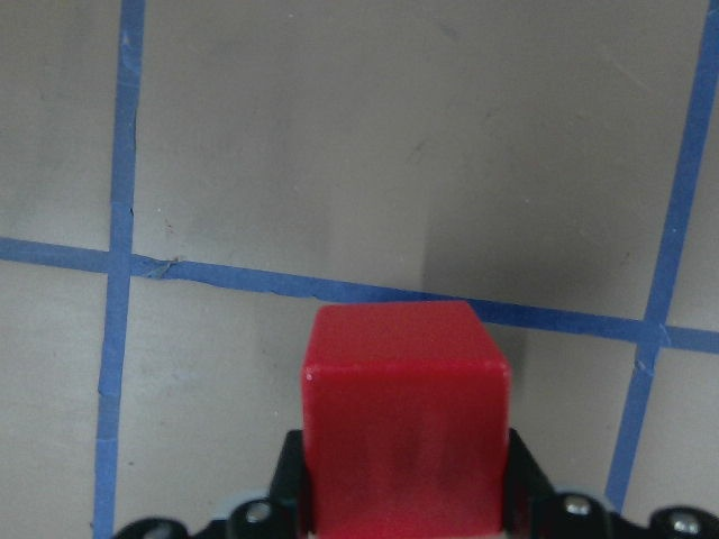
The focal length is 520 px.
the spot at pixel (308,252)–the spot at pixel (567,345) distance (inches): 4.8
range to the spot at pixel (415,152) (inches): 8.6
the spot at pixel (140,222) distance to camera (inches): 8.9
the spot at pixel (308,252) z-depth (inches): 8.9
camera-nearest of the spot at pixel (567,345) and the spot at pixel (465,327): spot at pixel (465,327)
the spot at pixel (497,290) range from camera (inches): 8.9
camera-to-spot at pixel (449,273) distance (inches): 8.9
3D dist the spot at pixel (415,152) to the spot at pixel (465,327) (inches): 3.7
